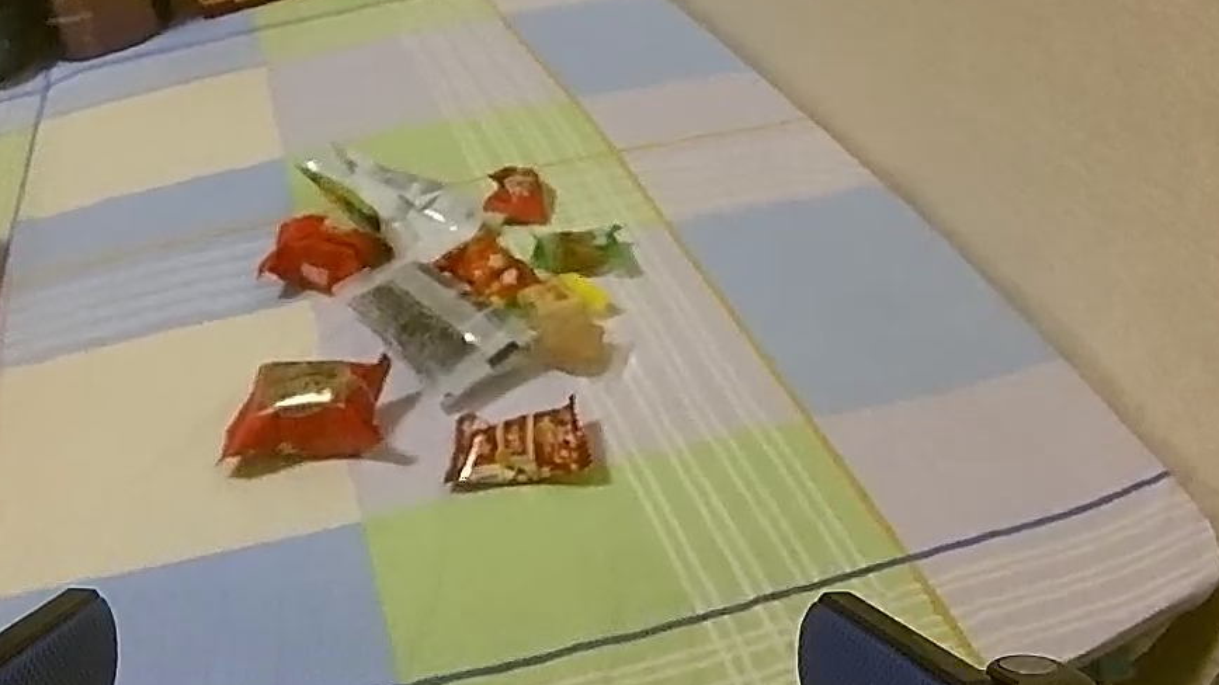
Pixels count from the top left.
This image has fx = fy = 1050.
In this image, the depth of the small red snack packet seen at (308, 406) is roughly 39.9 cm.
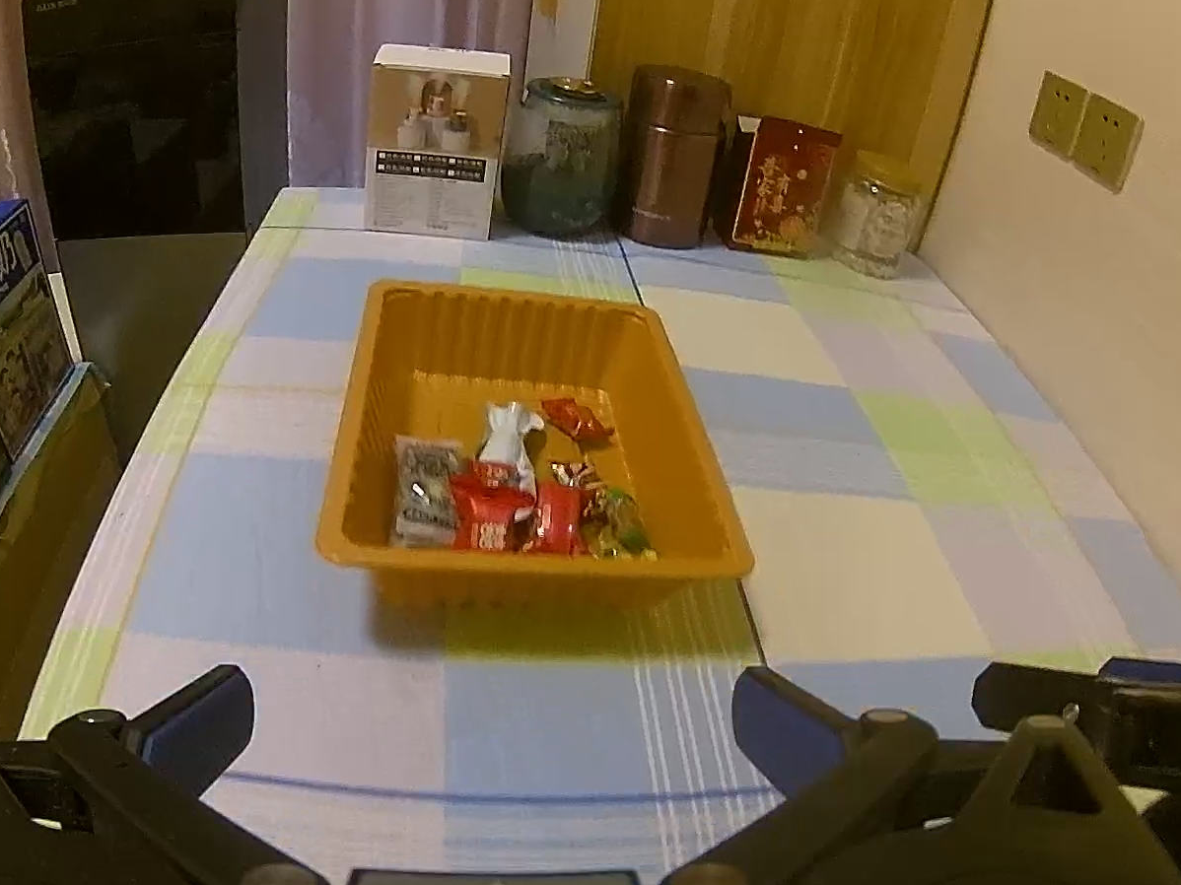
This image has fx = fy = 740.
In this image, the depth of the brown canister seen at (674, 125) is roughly 68.9 cm.
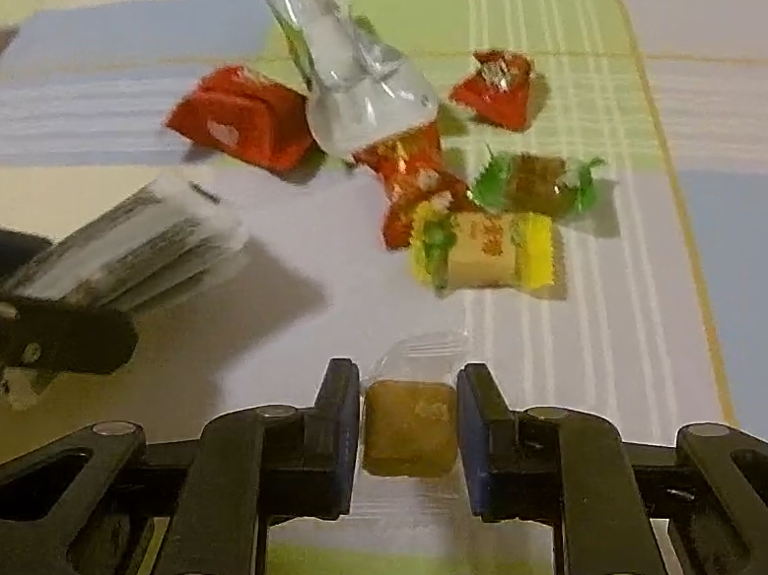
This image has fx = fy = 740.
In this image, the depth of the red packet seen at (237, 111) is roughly 28.0 cm.
